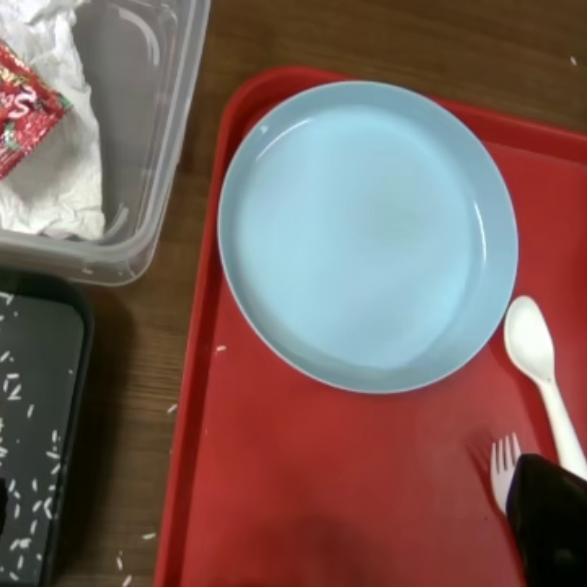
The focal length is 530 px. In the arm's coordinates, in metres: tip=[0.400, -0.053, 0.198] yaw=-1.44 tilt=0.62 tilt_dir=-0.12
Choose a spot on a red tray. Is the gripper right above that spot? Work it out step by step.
Red tray: pixel (330, 494)
Going straight down, the gripper lands at: (189, 407)
Gap right in the picture ≈ 0.083 m
Gap up in the picture ≈ -0.050 m
Picture right, in the arm's axes = (cos(yaw), sin(yaw)) = (cos(-1.44), sin(-1.44)) = (0.130, -0.991)
Picture up, in the arm's axes = (-sin(yaw), cos(yaw)) = (0.991, 0.130)
Move = gap right × picture right + gap up × picture up = 0.083 × (0.130, -0.991) + (-0.050) × (0.991, 0.130) = (-0.039, -0.089) m
Goal = tip + move = (0.400, -0.053) + (-0.039, -0.089) = (0.361, -0.142) m
Distance to move = √((-0.039)² + (-0.089)²) = 0.097 m
Lined up (within 0.02 m)? 0.097 ≥ 0.02, so no
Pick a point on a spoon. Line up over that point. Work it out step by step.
Spoon: pixel (525, 331)
Going straight down, the gripper lands at: (189, 407)
Gap right in the picture ≈ 0.208 m
Gap up in the picture ≈ 0.046 m
Picture right, in the arm's axes = (cos(yaw), sin(yaw)) = (cos(-1.44), sin(-1.44)) = (0.130, -0.991)
Picture up, in the arm's axes = (-sin(yaw), cos(yaw)) = (0.991, 0.130)
Move = gap right × picture right + gap up × picture up = 0.208 × (0.130, -0.991) + 0.046 × (0.991, 0.130) = (0.073, -0.200) m
Goal = tip + move = (0.400, -0.053) + (0.073, -0.200) = (0.473, -0.253) m
Distance to move = √(0.073² + (-0.200)²) = 0.213 m
Lined up already (within 0.02 m)? 0.213 ≥ 0.02, so no
